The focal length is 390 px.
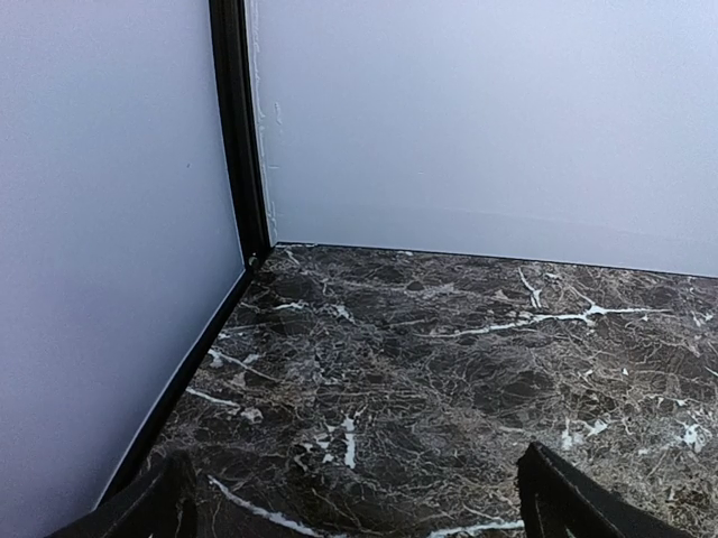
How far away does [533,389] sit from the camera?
258 mm

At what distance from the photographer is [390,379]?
0.278 metres

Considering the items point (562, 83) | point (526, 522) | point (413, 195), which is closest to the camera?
point (526, 522)

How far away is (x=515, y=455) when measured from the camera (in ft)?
0.699

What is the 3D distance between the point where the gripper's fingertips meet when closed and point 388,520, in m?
0.129

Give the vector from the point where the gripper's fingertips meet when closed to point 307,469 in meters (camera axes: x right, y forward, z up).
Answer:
(-0.028, 0.123, -0.069)

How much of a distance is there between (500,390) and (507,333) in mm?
67

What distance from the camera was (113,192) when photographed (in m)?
0.247

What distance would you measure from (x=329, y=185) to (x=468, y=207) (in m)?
0.166

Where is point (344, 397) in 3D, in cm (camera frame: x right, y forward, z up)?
(-0.3, 26.4, -9.0)

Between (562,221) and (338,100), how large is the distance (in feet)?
0.975

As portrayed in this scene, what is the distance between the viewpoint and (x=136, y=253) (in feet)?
0.905

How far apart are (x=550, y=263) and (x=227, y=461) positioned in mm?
385

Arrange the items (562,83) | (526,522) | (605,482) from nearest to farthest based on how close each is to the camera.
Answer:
(526,522)
(605,482)
(562,83)

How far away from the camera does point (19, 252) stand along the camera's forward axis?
165mm

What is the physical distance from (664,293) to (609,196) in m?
0.133

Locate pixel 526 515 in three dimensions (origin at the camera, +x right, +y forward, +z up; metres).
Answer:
(0.048, 0.083, -0.067)

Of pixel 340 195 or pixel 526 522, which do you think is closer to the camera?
pixel 526 522

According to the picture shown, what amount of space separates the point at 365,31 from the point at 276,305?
296 millimetres

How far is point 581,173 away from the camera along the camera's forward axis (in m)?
0.378

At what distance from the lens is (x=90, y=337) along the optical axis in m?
0.224

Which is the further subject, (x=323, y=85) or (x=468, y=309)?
(x=323, y=85)

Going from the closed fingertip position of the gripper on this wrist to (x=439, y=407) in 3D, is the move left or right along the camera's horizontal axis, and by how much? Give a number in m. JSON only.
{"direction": "right", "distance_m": 0.060}

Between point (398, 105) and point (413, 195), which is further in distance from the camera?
point (413, 195)

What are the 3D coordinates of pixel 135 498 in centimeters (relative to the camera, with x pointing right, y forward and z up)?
(-4.6, 6.4, -4.9)

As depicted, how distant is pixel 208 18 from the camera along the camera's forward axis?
337 mm

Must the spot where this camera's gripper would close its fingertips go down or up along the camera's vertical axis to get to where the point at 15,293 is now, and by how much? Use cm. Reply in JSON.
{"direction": "up", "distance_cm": 4.1}
